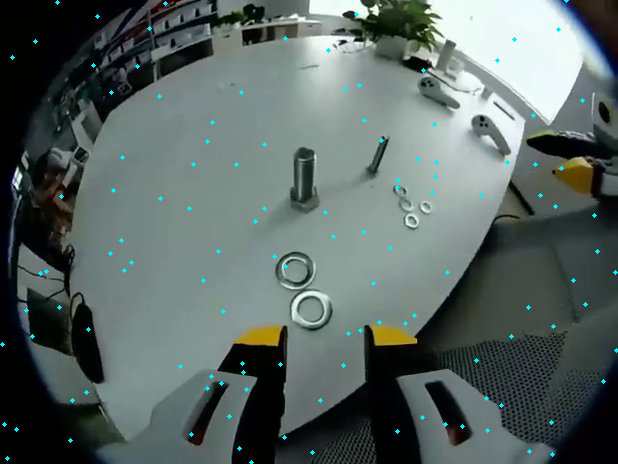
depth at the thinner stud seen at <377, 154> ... 22 cm.
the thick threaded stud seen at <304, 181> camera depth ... 18 cm.
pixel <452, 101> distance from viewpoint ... 38 cm.
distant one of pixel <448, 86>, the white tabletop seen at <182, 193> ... Pixel <448, 86>.
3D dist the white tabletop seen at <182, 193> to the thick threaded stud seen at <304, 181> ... 17 cm.
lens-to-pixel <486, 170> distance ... 30 cm.
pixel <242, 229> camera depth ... 20 cm.
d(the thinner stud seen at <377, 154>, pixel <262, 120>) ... 20 cm.
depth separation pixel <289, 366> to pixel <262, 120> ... 14 cm.
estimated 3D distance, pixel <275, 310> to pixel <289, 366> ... 5 cm.
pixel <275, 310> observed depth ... 17 cm.
